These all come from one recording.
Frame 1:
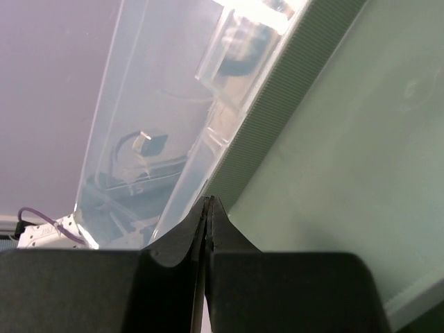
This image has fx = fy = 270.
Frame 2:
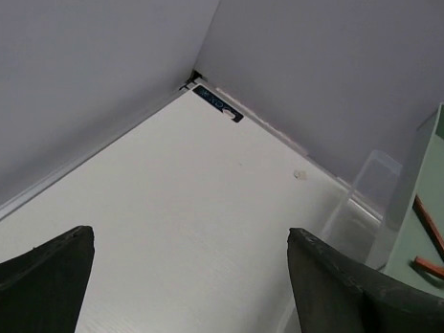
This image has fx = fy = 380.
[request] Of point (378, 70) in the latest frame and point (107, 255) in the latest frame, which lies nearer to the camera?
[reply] point (107, 255) in the latest frame
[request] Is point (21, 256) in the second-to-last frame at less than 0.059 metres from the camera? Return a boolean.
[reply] true
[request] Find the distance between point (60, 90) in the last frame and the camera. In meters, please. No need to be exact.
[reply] 0.45 metres
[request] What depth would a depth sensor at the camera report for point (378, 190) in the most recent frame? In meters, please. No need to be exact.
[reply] 0.73 metres
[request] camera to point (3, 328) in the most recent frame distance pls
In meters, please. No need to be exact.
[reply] 0.08 metres
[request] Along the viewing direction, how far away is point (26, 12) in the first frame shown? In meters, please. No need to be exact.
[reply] 0.59 metres
